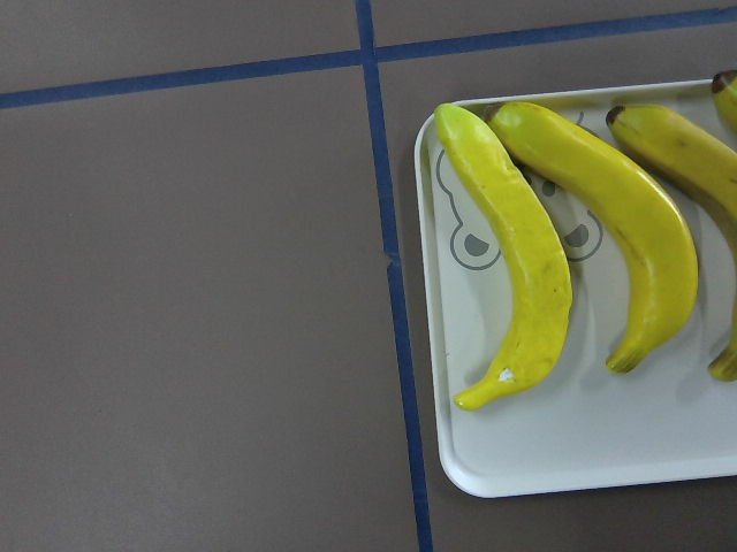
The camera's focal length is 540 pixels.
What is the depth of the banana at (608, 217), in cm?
34.4
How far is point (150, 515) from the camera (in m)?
0.379
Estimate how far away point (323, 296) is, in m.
0.367
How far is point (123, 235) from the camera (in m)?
0.364
